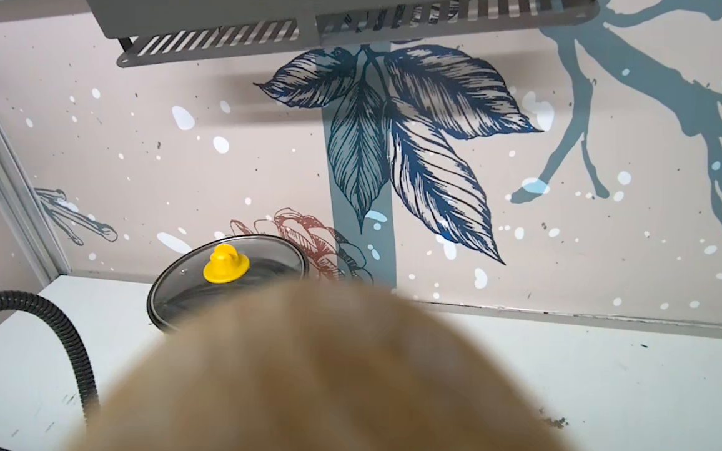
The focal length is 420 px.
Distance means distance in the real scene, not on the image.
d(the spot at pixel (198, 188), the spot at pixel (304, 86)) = 22.6 cm.
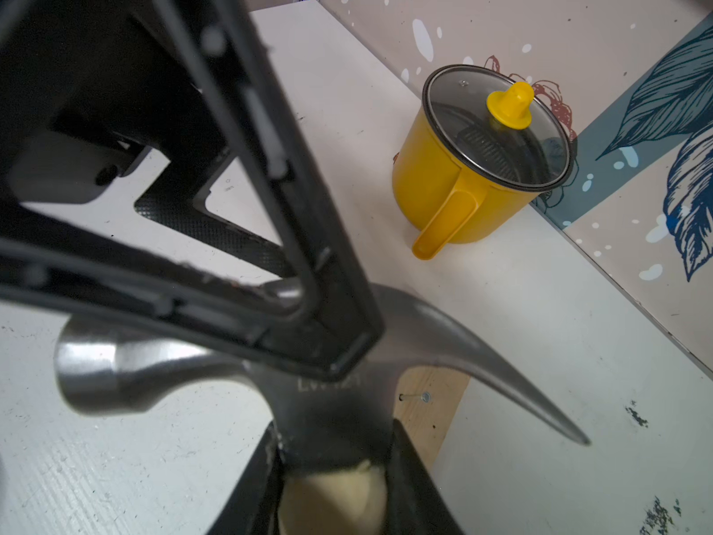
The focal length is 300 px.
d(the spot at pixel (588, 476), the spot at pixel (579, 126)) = 40.1 cm.
